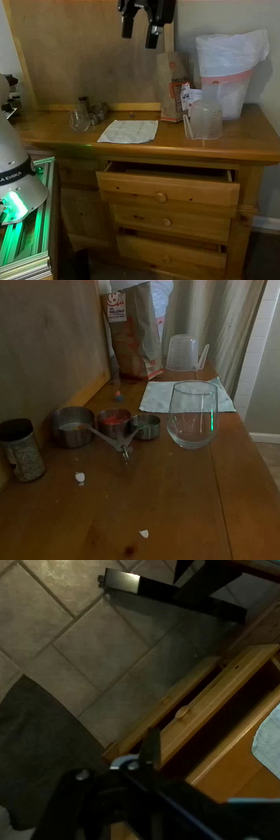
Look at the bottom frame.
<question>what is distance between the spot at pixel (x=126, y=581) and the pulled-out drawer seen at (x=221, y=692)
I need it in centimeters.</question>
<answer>80.2 centimeters</answer>
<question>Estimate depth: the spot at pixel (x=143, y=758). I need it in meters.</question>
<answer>0.125 meters</answer>
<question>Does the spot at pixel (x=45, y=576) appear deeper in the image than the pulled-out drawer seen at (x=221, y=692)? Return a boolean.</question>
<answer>True</answer>
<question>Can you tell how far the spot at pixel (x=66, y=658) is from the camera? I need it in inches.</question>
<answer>55.7 inches</answer>
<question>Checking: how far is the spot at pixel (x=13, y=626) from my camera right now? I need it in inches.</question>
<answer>54.6 inches</answer>
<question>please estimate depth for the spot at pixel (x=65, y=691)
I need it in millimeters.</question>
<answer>1430 millimeters</answer>
